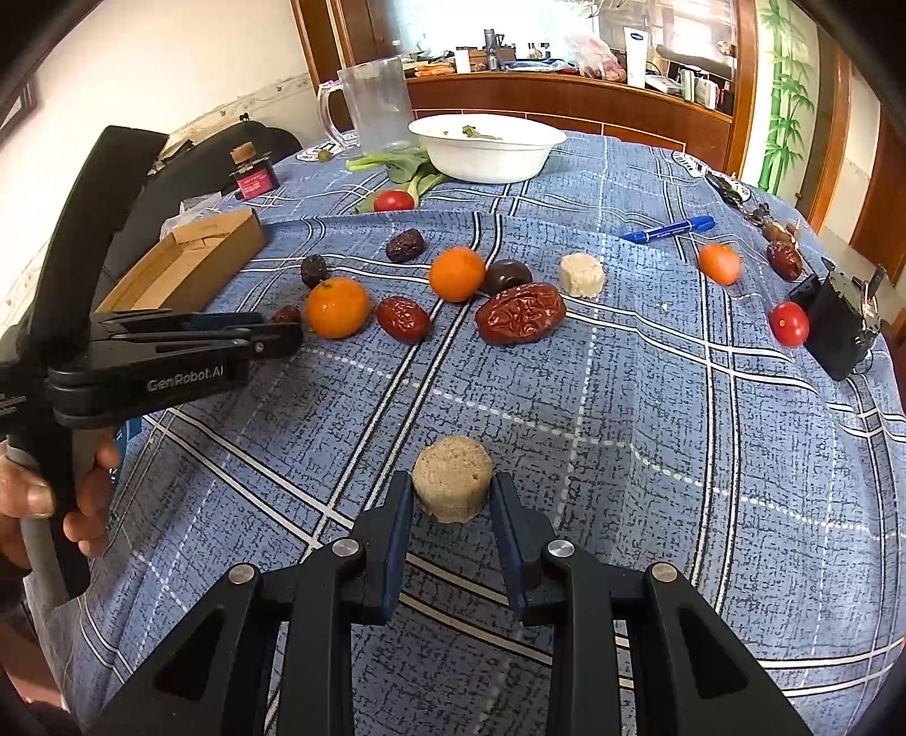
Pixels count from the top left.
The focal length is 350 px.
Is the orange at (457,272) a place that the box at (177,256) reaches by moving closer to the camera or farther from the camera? closer
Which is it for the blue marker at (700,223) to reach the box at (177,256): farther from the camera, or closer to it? farther
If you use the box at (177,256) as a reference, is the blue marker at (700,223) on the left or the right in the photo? right
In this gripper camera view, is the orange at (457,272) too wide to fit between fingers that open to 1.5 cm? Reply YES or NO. YES
